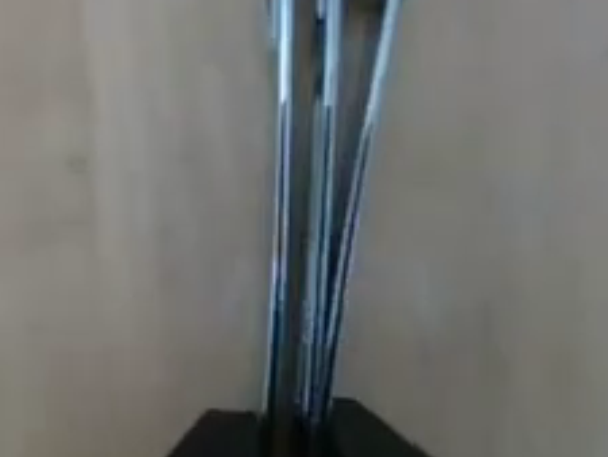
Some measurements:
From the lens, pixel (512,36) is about 4.1 inches away.
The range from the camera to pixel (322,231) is 4.1 inches.
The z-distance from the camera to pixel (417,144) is 4.1 inches.
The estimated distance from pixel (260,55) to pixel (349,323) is 1.3 inches.
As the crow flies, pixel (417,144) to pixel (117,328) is 1.6 inches.
